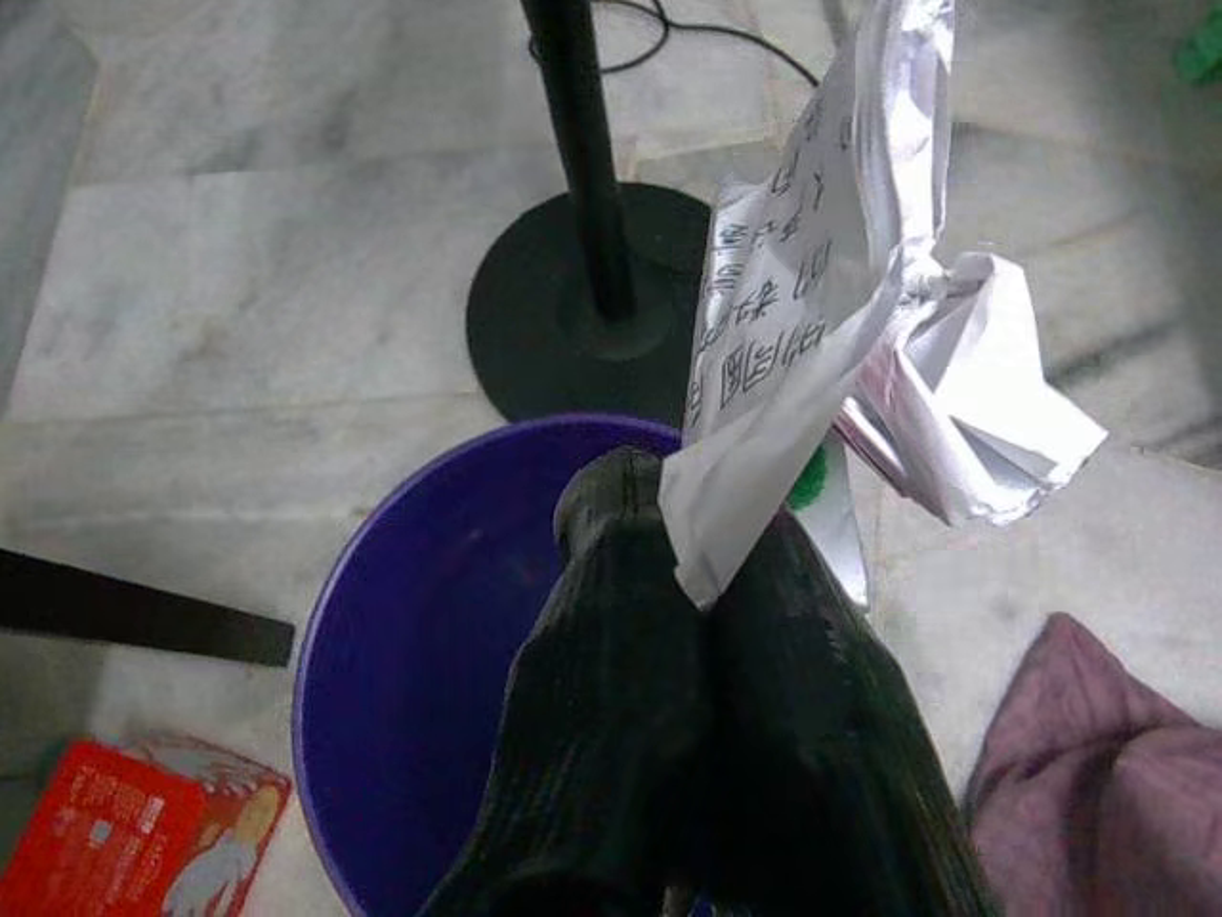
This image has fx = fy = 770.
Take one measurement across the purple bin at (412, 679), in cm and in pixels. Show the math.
Real size ≈ 22.1 cm
Opposite edges: (319, 855), (550, 420)
Size in the image = sqrt((550 - 319)^2 + (855 - 420)^2) = 493 px
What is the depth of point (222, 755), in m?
0.603
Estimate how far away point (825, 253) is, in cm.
8.5
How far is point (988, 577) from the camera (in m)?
0.613
